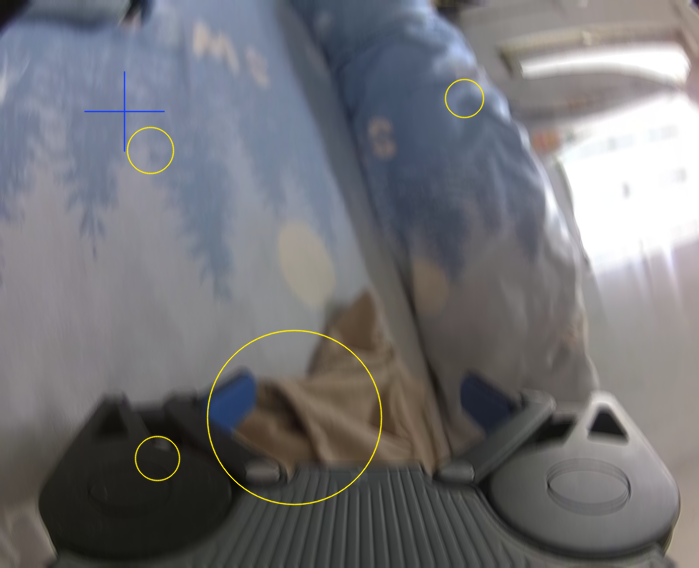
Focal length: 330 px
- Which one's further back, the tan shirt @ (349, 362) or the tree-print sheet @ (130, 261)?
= tan shirt
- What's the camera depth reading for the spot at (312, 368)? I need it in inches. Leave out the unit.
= 9.5
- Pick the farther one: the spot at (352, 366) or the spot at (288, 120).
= spot at (288, 120)
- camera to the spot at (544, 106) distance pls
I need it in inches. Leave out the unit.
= 31.6
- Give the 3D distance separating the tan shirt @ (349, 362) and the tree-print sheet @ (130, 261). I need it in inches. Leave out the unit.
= 7.2
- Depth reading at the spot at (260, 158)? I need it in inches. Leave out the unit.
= 9.8
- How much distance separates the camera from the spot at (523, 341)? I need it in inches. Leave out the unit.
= 17.8
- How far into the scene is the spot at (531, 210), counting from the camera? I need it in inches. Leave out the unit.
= 17.8
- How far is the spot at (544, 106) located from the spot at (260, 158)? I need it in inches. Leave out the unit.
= 39.8
